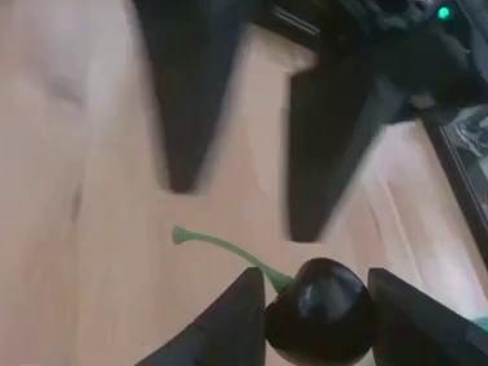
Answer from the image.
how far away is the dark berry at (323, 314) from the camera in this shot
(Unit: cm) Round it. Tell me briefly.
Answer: Roughly 9 centimeters.
